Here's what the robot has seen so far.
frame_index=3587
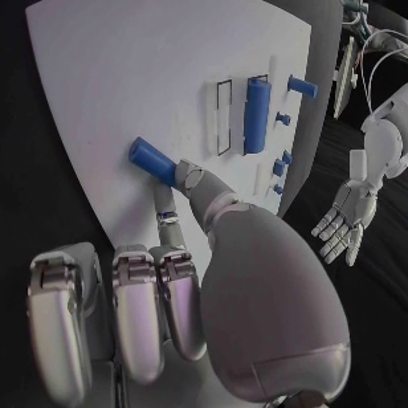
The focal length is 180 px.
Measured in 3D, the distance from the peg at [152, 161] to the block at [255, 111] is 10.9 centimeters.
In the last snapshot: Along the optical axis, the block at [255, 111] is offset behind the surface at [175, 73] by 4.5 centimeters.
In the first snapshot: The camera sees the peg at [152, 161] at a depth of 12.3 centimeters.
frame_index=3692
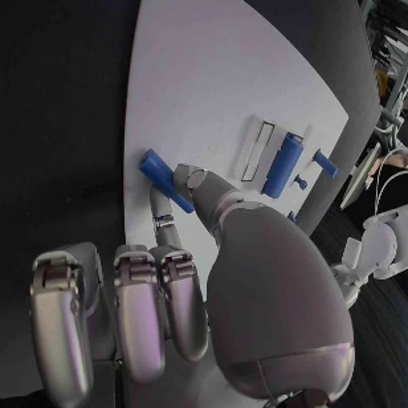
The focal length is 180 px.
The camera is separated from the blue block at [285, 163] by 18.8 centimeters.
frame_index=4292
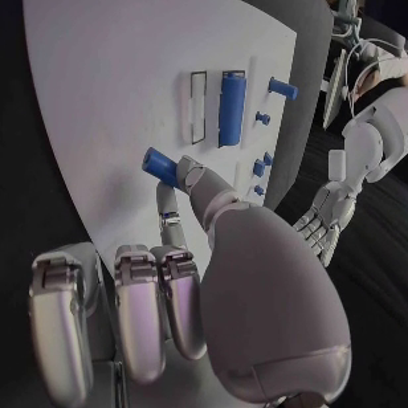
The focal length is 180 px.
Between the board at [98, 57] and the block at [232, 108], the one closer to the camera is the board.
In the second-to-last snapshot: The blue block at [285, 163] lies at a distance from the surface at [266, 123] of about 4.7 centimeters.
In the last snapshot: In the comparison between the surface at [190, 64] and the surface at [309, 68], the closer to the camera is the surface at [190, 64].
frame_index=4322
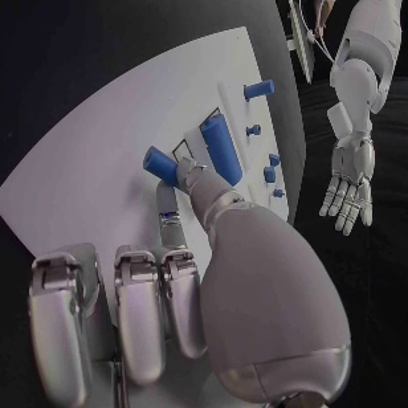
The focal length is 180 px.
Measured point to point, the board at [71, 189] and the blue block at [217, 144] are 13.0 centimeters apart.
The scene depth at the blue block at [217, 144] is 17.4 centimeters.
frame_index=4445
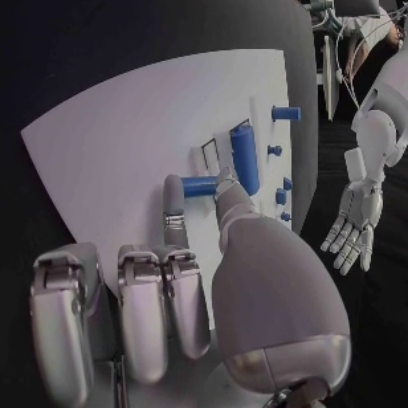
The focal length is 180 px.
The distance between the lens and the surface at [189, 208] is 17.4 centimeters.
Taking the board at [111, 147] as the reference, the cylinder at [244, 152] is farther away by 6.6 centimeters.
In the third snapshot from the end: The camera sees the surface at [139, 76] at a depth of 12.5 centimeters.
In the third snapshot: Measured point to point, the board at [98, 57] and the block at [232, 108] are 12.8 centimeters apart.
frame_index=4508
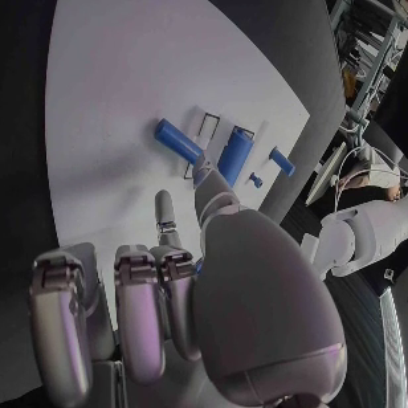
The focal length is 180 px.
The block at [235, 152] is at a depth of 18.1 centimeters.
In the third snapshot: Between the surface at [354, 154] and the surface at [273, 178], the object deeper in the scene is the surface at [273, 178].
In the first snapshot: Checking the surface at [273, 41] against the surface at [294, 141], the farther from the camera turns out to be the surface at [294, 141].
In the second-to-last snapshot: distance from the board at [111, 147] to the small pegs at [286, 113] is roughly 24.2 centimeters
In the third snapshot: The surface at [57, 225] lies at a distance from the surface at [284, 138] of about 46.2 centimeters.
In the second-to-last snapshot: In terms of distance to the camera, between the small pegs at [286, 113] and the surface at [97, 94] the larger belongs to the small pegs at [286, 113].
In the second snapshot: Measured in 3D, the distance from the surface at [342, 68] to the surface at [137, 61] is 28.4 centimeters.
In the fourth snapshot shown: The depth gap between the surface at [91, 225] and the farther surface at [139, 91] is 2.6 centimeters.
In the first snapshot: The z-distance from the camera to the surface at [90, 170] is 10.4 centimeters.
